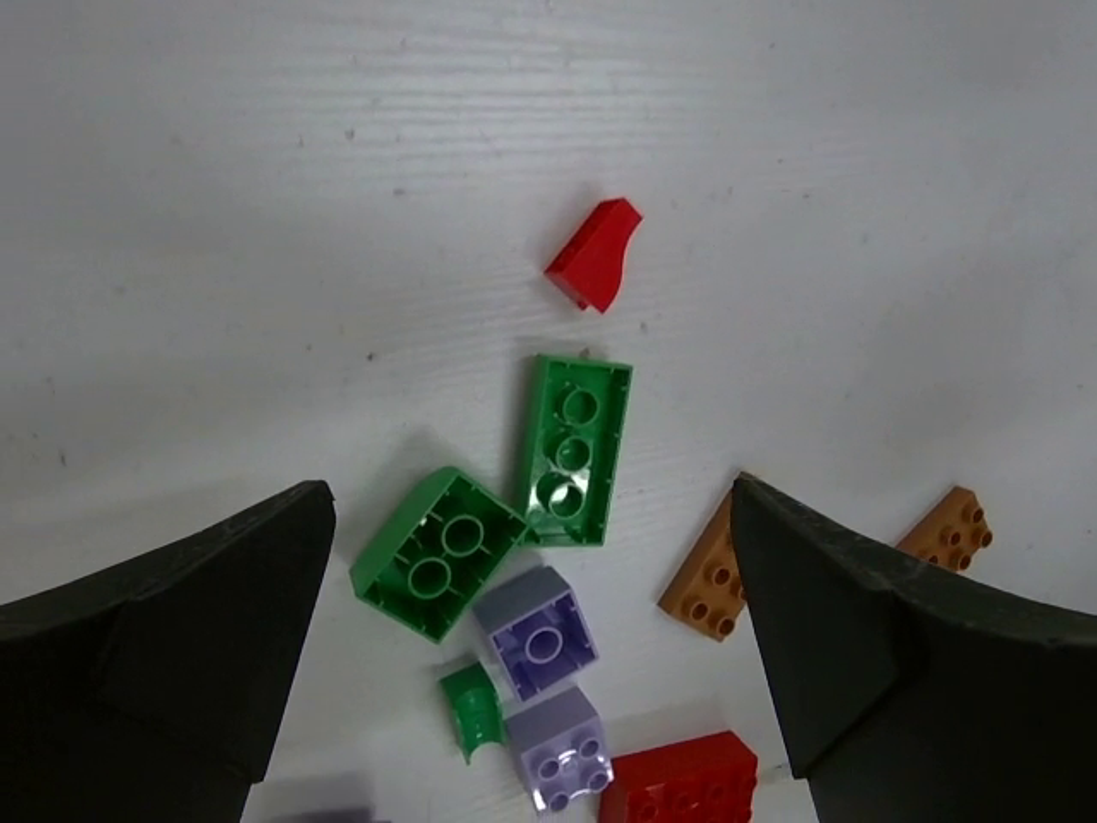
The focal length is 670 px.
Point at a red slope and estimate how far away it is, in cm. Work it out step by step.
Location: (595, 256)
Endpoints: (569, 298), (638, 211)
Size in the image = √((638 − 569)² + (298 − 211)²) = 111 px
True size ≈ 3.4 cm
Depth = focal length × true size / size in the image = 670 × 3.4 / 111 = 20.5 cm
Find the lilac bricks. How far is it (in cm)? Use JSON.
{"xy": [540, 635], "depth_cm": 22.8}
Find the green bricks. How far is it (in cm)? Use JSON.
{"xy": [575, 450], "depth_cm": 22.7}
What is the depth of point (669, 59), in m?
0.217
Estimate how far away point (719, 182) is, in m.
0.234
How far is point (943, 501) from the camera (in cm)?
31.6
